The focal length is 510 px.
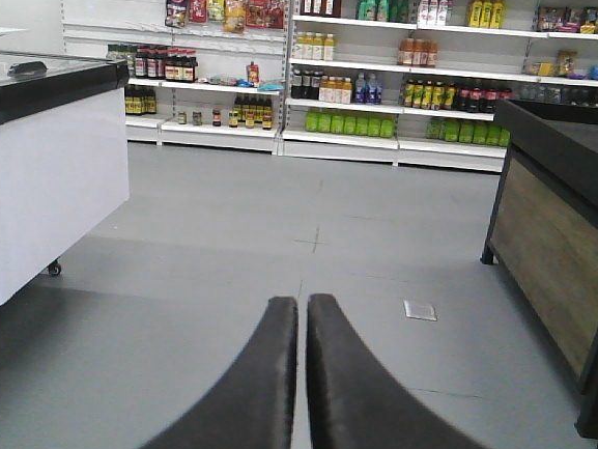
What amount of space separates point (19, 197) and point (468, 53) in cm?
350.5

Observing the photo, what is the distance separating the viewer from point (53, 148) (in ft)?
4.55

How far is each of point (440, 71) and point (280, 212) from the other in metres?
1.82

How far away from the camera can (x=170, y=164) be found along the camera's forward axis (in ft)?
11.56

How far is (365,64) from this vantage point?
12.330 ft

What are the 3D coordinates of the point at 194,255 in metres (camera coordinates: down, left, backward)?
(0.137, 0.462, -2.275)

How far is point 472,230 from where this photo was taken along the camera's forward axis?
9.119 feet

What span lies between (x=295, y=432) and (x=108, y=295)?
3.070 ft

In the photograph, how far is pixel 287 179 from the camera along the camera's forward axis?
3.38 meters

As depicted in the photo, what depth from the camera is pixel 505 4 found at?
3730 mm

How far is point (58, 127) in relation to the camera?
1402 mm

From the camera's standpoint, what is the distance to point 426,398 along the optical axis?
153.6 centimetres

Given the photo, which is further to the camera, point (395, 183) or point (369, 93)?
point (369, 93)

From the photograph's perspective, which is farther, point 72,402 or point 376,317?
point 376,317

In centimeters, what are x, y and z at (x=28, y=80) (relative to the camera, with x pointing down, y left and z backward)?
(-35.3, 66.0, -125.3)

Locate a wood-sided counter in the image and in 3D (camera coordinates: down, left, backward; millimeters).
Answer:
[559,243], at (59, -828, -1654)

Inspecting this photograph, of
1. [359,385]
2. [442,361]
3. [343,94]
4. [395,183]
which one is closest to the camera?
[359,385]

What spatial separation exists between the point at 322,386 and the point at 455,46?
419.6 centimetres
